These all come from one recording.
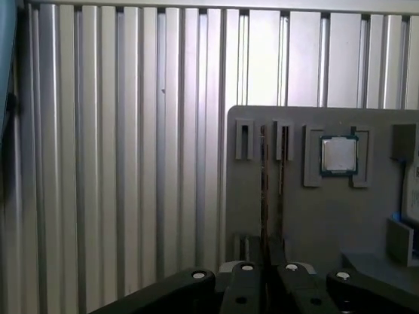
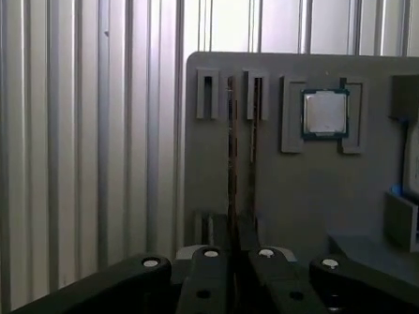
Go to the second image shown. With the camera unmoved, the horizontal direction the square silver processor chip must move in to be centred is left.
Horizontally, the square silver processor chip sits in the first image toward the right.
